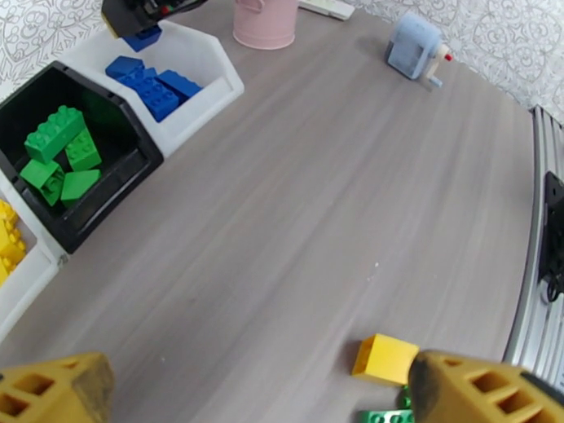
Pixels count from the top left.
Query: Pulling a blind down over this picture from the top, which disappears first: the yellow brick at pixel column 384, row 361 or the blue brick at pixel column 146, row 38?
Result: The blue brick
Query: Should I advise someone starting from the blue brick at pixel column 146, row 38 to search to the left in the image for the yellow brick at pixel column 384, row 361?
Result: No
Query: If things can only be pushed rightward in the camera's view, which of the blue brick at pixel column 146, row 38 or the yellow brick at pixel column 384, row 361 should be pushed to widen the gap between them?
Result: The yellow brick
